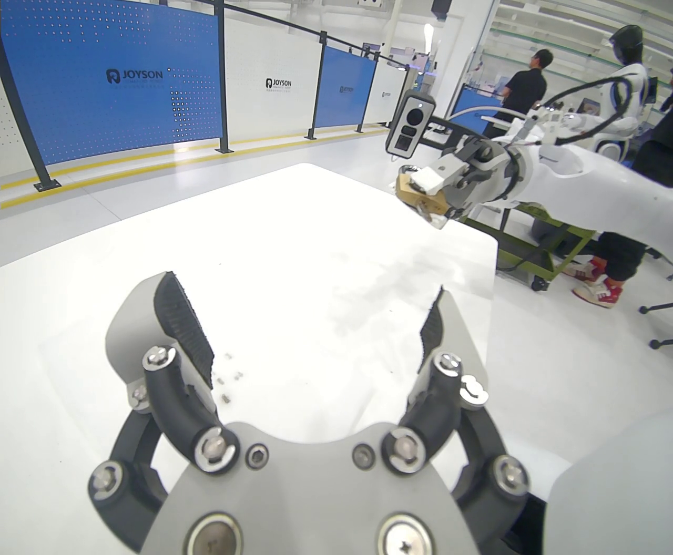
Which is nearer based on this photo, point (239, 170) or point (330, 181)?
point (330, 181)

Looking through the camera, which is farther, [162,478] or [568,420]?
[568,420]

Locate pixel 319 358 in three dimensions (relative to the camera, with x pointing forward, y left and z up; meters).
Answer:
(0.287, -0.001, -0.089)

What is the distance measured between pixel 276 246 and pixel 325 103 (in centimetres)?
369.1

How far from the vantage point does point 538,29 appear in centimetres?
341.1

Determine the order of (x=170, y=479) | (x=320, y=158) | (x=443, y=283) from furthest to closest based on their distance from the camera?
(x=320, y=158), (x=443, y=283), (x=170, y=479)

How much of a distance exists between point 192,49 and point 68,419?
255.4cm

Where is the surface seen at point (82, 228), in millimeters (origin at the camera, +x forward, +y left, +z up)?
(1283, 1270, 277)

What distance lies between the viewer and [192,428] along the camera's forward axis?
6.7cm

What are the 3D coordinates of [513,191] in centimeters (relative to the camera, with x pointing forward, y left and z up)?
(28.3, -22.8, 10.4)

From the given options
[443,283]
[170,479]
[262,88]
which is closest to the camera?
[170,479]

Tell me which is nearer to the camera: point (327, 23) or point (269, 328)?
point (269, 328)

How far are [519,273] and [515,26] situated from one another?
478.5 centimetres

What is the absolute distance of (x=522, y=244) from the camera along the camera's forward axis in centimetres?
167.6

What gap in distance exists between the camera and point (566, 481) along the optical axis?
25.0cm

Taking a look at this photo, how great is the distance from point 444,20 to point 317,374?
5.893 m

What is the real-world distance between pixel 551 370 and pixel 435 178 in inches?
57.05

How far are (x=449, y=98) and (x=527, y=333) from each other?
471.2cm

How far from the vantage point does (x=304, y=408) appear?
0.243 m

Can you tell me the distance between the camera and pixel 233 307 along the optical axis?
31.9cm

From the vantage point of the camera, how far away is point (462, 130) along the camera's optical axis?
28.3 cm

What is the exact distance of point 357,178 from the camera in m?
2.652

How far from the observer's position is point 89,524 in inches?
5.90
